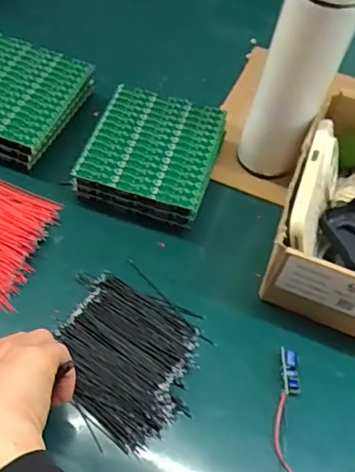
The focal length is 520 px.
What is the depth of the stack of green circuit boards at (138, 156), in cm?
55.2
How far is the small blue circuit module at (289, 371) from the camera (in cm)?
43.9
